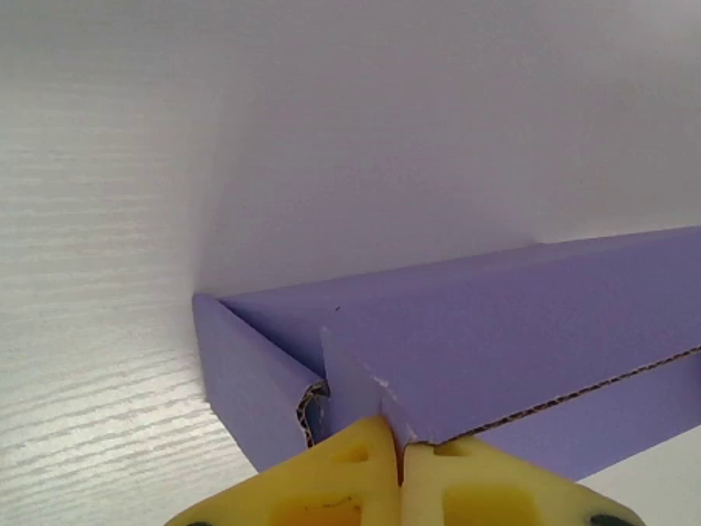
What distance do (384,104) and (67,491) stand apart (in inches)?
6.48

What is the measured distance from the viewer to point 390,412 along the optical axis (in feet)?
0.290

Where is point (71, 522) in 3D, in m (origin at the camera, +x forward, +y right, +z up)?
(0.200, -0.088, -0.082)

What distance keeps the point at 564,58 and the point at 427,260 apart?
0.348 feet

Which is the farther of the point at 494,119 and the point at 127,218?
the point at 494,119

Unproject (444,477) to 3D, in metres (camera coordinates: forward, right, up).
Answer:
(0.073, 0.011, -0.025)

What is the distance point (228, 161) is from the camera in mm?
196

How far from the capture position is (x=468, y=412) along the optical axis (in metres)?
0.086

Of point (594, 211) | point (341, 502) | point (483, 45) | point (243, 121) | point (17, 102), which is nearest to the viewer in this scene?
point (341, 502)

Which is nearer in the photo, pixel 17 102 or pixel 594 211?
pixel 17 102

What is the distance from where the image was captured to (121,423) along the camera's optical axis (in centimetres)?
20.0

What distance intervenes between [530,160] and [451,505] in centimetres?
20.7

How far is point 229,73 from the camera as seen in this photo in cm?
19.0

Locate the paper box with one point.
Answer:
(556, 324)

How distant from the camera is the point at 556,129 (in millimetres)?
258

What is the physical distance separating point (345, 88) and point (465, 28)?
5.6cm

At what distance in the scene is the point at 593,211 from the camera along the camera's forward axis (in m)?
0.280

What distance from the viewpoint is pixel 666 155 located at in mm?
296
